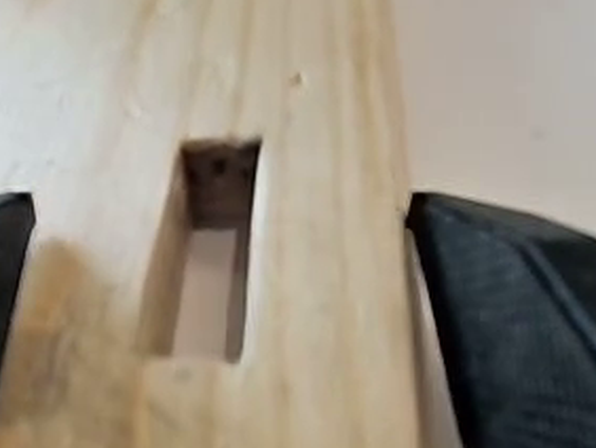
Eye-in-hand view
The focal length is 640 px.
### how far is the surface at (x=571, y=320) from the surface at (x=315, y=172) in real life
4.6 centimeters

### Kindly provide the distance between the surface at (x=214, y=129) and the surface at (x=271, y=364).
4.4 centimeters

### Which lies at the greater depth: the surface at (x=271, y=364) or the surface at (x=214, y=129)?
the surface at (x=214, y=129)

